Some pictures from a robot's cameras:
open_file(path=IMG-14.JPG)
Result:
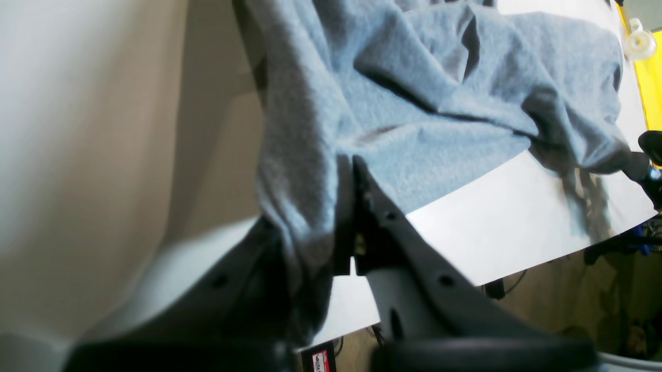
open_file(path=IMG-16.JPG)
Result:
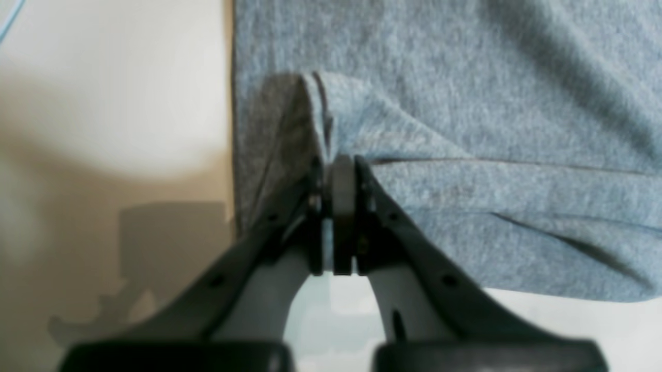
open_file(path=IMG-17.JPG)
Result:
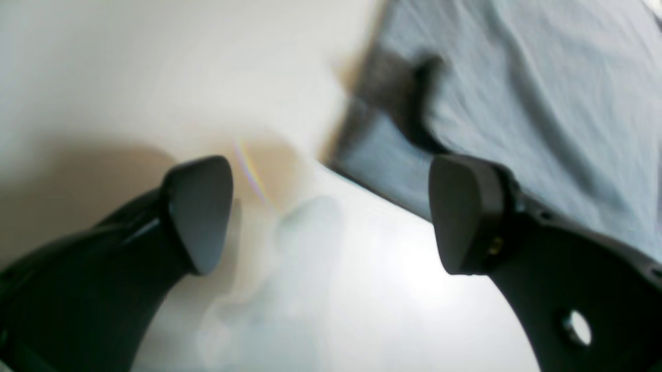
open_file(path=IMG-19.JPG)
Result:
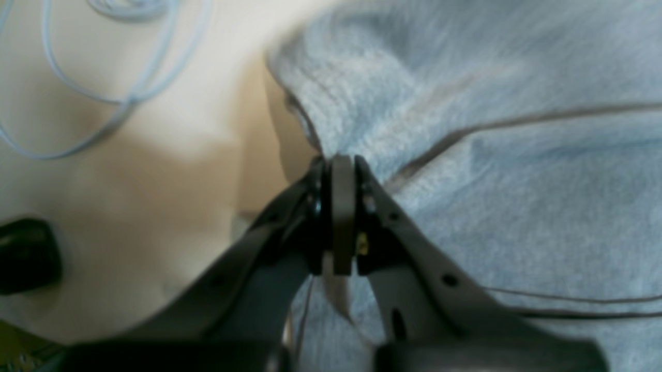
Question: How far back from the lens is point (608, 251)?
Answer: 6.8 inches

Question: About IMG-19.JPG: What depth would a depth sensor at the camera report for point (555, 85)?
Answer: 6.5 inches

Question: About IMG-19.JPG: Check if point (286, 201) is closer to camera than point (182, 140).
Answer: Yes

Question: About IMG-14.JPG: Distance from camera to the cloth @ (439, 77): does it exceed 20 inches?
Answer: No

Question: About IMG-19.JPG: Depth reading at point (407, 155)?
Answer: 6.7 inches

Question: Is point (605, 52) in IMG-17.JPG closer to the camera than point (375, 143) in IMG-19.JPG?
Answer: No

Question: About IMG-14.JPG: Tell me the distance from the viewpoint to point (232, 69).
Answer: 7.9 inches

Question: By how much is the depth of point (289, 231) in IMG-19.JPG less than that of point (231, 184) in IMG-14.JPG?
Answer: 4.4 inches

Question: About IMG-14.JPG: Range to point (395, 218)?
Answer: 3.4 inches

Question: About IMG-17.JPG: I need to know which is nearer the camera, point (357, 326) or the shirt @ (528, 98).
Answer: Point (357, 326)

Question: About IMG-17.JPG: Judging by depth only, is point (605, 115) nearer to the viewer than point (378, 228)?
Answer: No

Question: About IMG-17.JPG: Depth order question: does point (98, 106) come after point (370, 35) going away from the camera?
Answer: No

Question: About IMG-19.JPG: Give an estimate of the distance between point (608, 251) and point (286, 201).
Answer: 8.1 inches

